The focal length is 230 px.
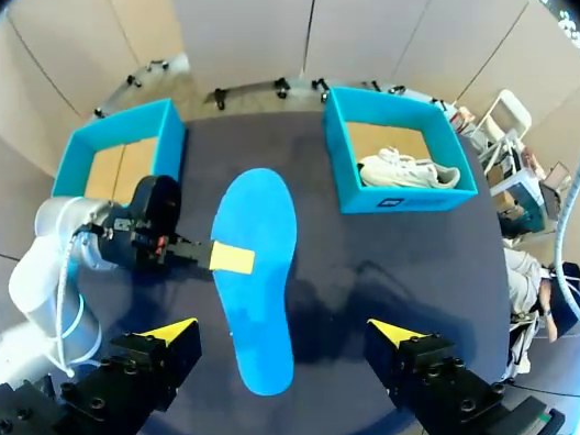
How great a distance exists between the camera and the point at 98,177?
0.539m

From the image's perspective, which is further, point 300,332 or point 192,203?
point 192,203

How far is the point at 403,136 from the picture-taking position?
2.166 feet

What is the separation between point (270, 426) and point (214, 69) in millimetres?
1880

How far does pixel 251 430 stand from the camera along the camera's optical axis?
369 mm

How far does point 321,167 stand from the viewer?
596 millimetres

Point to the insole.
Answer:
[256,266]

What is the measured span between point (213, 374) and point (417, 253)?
0.590 m

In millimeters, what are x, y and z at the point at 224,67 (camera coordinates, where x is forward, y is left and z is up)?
(1340, 445, 1071)

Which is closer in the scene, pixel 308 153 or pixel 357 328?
pixel 357 328

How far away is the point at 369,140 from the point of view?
63.7 centimetres

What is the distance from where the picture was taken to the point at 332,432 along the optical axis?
14.86 inches

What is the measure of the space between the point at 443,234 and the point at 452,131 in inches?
12.15

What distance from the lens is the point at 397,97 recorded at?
0.541 m

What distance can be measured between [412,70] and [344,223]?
1962 mm

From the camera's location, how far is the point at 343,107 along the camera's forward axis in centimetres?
58.9

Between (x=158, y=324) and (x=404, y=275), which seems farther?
(x=404, y=275)

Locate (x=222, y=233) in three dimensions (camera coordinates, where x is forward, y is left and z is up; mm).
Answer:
(231, 69, -16)
